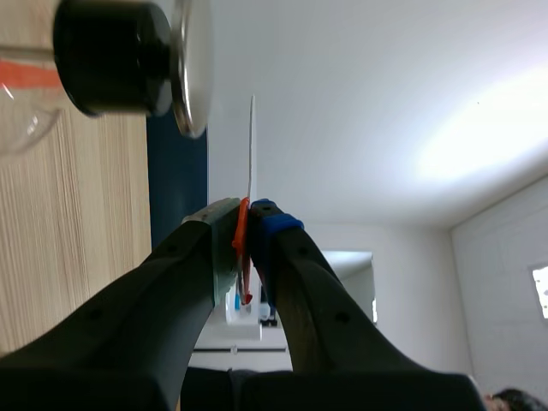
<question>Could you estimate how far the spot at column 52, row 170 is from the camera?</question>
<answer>0.28 meters</answer>
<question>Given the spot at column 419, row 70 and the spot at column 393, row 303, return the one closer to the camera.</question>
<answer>the spot at column 419, row 70</answer>
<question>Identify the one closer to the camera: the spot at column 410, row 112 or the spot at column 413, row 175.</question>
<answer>the spot at column 410, row 112</answer>
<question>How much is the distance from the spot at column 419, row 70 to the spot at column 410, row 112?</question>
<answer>0.25 meters</answer>
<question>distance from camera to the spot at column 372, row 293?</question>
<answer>2.64 meters</answer>
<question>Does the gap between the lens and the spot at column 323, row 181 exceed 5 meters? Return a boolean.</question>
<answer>false</answer>
